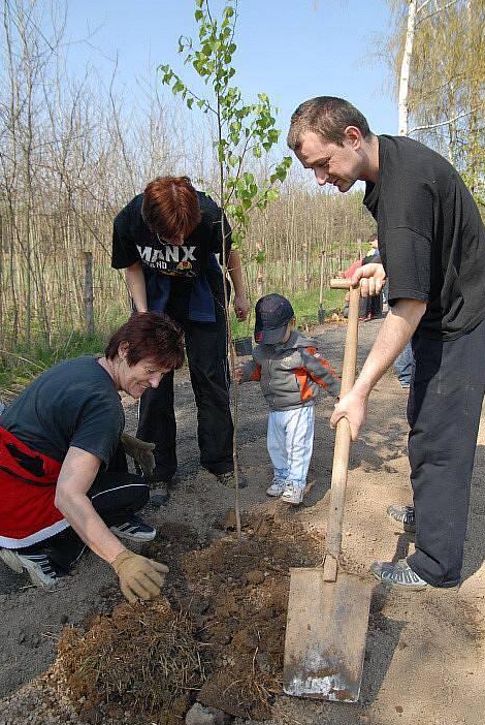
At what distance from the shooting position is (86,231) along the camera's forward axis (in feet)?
25.9

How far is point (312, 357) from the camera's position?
3201 millimetres

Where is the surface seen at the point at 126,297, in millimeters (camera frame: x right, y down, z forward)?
(-1699, -944, 8537)

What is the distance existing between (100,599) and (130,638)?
0.52m

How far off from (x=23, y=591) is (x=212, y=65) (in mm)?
2438

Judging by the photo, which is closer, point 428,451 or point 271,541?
point 428,451

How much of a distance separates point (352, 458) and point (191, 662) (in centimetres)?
230

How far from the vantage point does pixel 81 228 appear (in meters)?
7.86

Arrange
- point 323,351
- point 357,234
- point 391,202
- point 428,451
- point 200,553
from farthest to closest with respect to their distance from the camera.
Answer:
point 357,234
point 323,351
point 200,553
point 428,451
point 391,202

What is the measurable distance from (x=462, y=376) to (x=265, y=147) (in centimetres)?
122

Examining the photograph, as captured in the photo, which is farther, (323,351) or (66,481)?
(323,351)

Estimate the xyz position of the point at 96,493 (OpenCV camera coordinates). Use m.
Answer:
(-0.68, 0.61, 2.72)

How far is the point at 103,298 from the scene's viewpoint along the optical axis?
819 centimetres

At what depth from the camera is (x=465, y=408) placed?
228 centimetres

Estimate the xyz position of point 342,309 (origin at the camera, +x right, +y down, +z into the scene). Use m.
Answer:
(2.22, -1.18, 12.93)

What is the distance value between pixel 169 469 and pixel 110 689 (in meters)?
1.67

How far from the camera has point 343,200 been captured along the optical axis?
671 inches

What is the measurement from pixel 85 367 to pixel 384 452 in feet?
8.28

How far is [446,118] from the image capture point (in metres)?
14.2

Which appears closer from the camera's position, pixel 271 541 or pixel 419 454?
pixel 419 454

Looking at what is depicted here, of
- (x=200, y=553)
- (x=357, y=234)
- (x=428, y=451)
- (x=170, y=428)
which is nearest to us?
(x=428, y=451)

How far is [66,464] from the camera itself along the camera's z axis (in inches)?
87.0

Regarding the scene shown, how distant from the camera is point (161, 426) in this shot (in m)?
3.47
